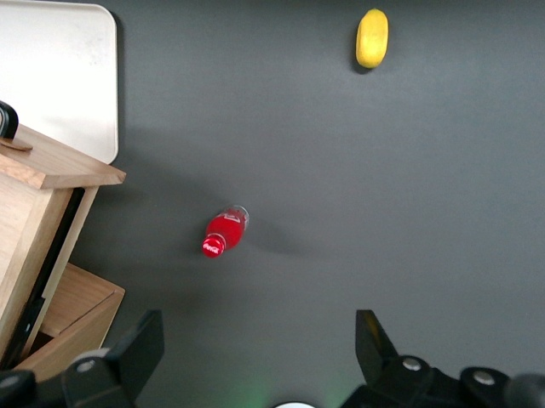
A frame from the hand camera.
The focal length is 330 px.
Estimate how far the spot at 306,89 lies from the red bottle at 223,234 in the physical scene.
Answer:
292 mm
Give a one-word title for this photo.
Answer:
Tabletop
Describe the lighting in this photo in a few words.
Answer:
Dim with soft shadows
What is the depth value of the spot at 306,89?
Answer:
564 mm
distance camera the red bottle at 223,234
Answer:
453 mm
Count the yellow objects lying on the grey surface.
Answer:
One yellow object
